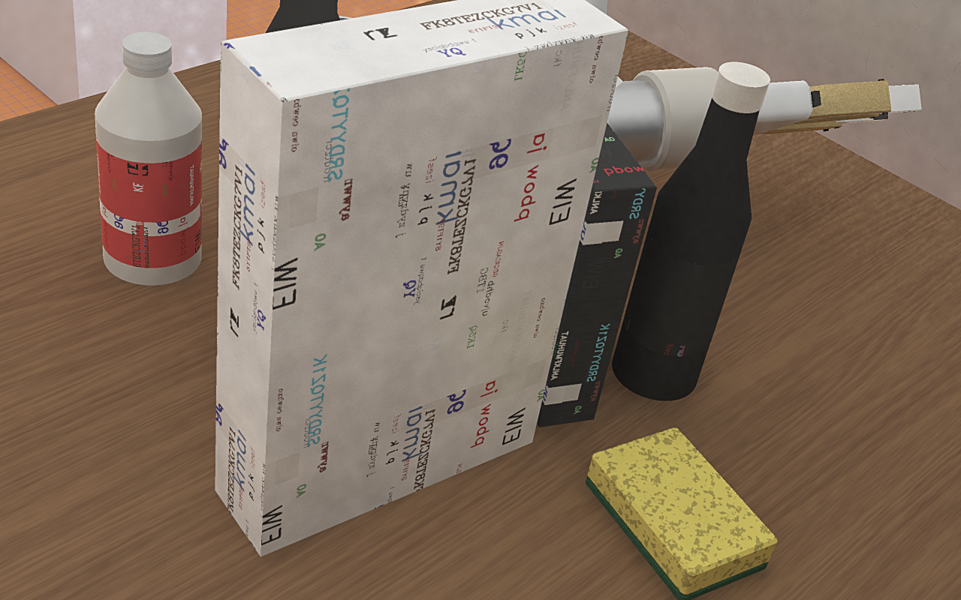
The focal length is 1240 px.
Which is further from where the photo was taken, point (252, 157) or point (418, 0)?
point (418, 0)

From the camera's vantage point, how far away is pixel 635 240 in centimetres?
71.7

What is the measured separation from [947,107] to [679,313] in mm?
507

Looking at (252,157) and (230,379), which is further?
(230,379)

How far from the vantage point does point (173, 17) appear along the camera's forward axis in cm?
268.7

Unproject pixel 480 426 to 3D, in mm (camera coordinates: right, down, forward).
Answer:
(0, 75, 736)

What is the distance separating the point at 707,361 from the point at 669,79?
20.7 cm

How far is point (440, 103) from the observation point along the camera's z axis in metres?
0.56

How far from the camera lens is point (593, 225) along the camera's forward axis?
69.8 centimetres

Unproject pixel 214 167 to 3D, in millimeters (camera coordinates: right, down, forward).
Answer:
(-210, -105, 977)

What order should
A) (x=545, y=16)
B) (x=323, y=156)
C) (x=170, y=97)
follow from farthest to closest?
1. (x=170, y=97)
2. (x=545, y=16)
3. (x=323, y=156)

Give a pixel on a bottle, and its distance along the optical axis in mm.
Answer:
[149,168], 794 mm

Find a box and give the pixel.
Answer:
(396, 247)

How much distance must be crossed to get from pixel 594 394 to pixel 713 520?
11.9 cm

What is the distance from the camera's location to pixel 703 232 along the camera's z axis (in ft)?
2.45

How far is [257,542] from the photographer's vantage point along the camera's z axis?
2.229 ft

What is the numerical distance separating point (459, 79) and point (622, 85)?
361 mm

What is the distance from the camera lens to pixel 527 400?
0.75 meters

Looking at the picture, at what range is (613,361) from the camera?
0.85 metres
